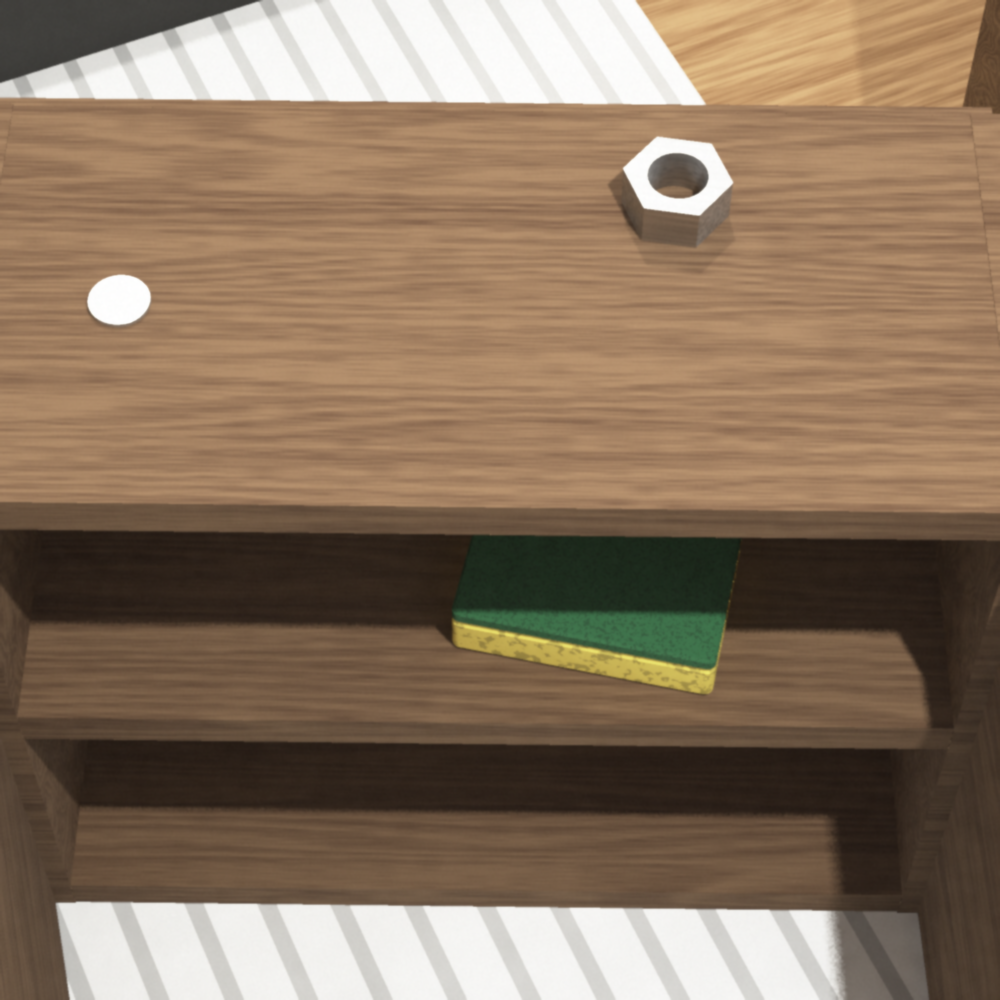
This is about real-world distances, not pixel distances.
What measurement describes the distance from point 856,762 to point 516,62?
439 millimetres

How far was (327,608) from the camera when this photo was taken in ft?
3.04

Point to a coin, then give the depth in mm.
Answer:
(119, 301), 829 mm

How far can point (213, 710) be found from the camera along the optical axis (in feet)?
2.96

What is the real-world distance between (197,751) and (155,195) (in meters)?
0.28

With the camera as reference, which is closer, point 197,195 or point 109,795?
point 197,195

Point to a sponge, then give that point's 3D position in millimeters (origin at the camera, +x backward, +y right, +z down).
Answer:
[601,603], at (-899, 36, 37)

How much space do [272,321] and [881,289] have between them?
0.664 feet

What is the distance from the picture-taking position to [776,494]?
0.79 metres

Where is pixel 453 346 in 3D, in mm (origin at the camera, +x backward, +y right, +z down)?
(-821, -15, -50)

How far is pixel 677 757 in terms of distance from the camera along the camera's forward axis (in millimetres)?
1048

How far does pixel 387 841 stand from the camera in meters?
1.02

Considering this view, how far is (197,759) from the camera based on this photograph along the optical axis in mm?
1047

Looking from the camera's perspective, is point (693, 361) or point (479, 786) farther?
point (479, 786)

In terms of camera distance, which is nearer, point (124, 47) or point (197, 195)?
point (197, 195)

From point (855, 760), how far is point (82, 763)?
0.32 m

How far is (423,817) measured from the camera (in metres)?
1.03

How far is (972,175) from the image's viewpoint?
34.01 inches

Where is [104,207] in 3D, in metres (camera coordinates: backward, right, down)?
(-0.855, -0.135, -0.100)
